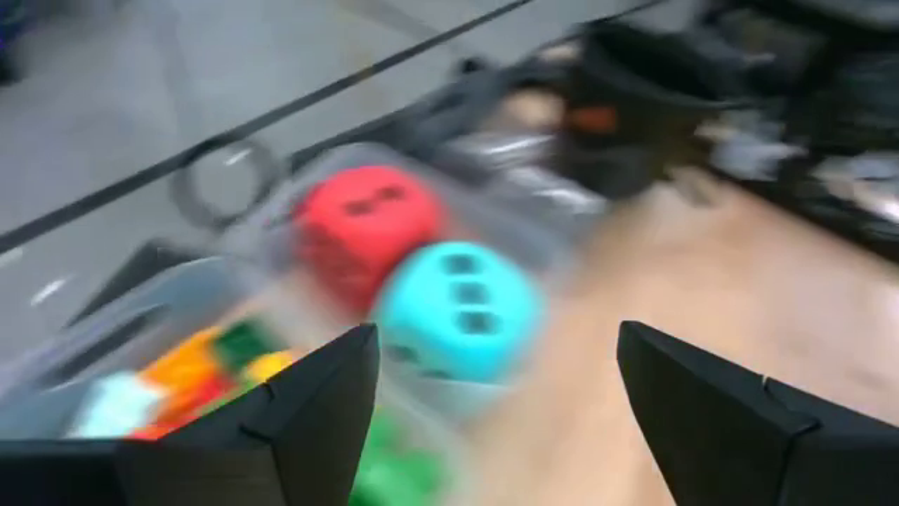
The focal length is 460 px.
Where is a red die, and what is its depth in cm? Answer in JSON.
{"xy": [365, 224], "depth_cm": 29.2}
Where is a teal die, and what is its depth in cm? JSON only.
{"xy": [455, 309], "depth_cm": 26.2}
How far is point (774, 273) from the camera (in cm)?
47.1
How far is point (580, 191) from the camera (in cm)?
41.6
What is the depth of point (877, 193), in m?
0.555
